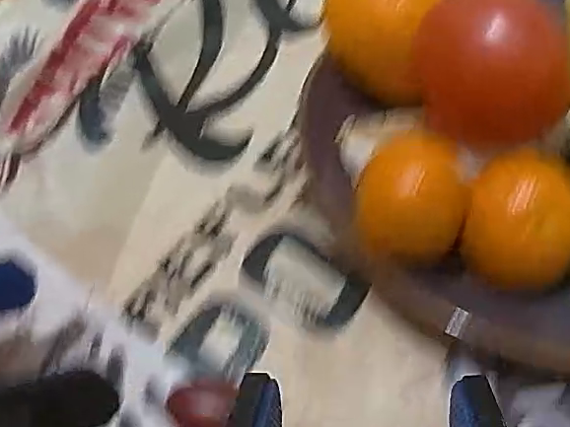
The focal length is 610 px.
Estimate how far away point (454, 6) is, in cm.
16.4
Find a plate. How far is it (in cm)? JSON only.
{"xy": [566, 330], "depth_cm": 15.6}
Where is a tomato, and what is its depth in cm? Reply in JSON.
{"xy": [489, 54], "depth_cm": 15.7}
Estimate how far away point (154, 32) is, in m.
0.264
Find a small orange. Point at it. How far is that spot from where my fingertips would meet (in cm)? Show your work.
Where the fingertips would meet: pixel (365, 415), depth ≈ 12.9 cm
Small orange: pixel (413, 196), depth ≈ 15.3 cm
Ahead = object depth − fingertip depth = 15.3 − 12.9 = 2.4 cm
Right of the fingertips ≈ 1.2 cm
Down from the fingertips ≈ -4.9 cm
Total distance = √(ahead² + right² + down²) = √(2.4² + 1.2² + (-4.9)²) = 5.6 cm
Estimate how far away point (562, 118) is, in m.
0.169
